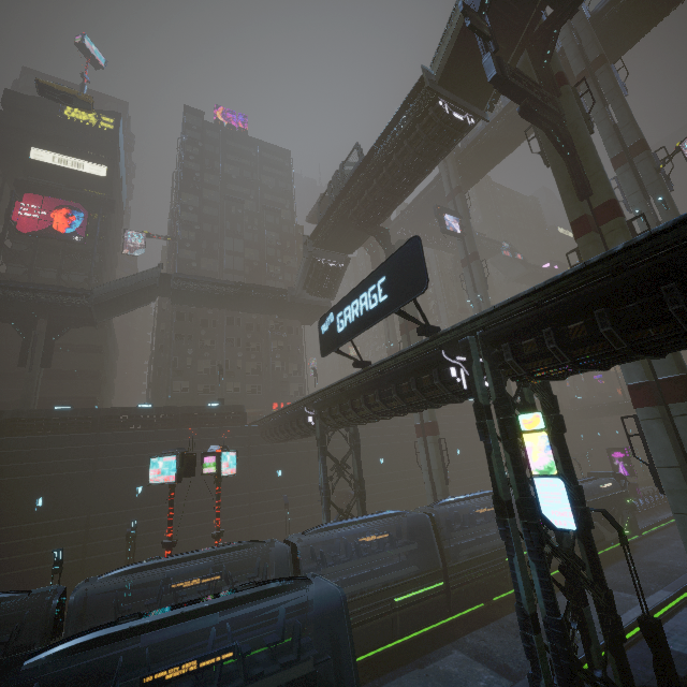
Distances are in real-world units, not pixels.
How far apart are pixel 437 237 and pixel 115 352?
52.4 m

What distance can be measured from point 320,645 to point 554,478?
339 inches

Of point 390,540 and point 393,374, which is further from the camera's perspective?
point 390,540

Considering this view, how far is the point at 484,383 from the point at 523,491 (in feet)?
11.5

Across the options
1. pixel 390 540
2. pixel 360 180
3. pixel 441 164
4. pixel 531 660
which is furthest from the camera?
pixel 441 164

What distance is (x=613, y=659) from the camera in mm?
10188

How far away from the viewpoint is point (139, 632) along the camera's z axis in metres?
7.88

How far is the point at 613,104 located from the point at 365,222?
21.1 meters

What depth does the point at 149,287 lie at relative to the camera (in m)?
34.3

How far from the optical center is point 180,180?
159ft

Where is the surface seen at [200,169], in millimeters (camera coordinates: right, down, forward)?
(-21277, -25898, 51000)

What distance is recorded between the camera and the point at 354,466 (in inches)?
923

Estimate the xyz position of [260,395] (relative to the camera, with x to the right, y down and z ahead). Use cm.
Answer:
(-1119, 700, 4619)

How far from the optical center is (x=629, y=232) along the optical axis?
54.6ft

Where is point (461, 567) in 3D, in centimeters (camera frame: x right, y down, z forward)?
(652, 1241, 1905)

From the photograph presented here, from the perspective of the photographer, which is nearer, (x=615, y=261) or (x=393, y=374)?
(x=615, y=261)

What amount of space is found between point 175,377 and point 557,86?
42507 millimetres

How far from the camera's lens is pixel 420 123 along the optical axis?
2298cm

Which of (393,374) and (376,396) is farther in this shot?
(376,396)

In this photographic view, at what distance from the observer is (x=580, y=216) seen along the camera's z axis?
18.3 metres

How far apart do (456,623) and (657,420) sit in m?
14.8

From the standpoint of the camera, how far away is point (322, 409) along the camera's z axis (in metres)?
22.1

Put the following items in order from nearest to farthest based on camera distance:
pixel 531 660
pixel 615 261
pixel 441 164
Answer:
pixel 615 261
pixel 531 660
pixel 441 164
